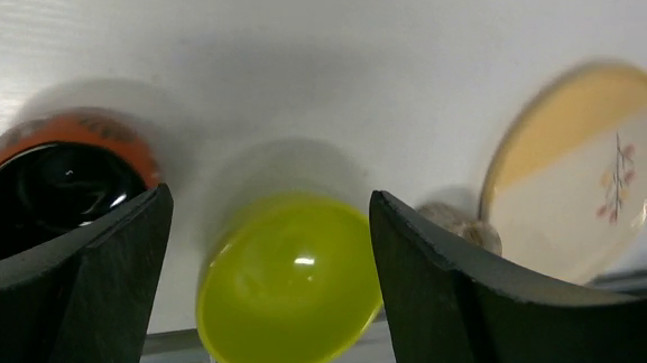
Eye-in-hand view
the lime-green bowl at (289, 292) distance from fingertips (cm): 15.5
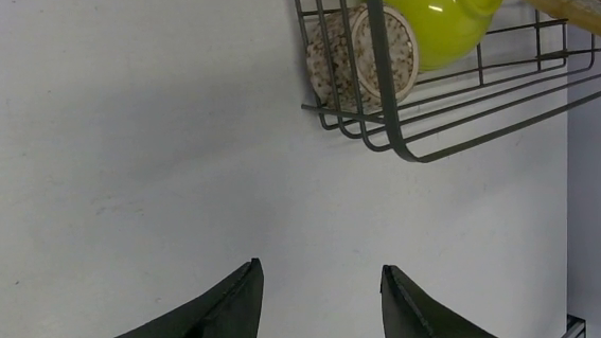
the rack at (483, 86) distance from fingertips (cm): 35.4
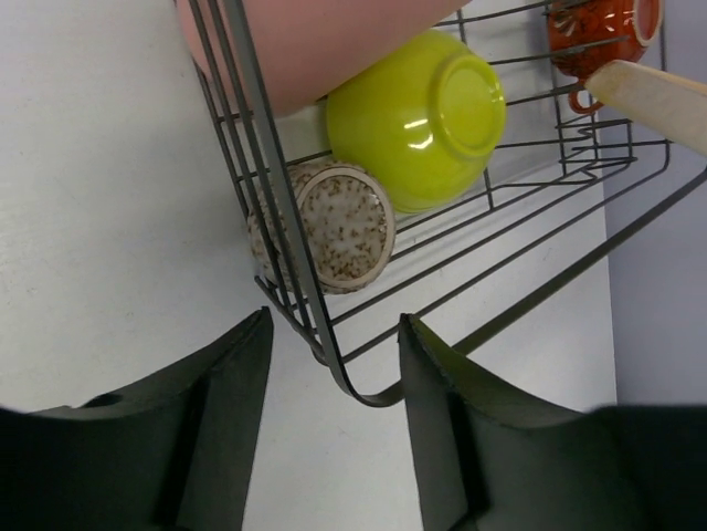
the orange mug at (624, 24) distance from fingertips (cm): 34.6
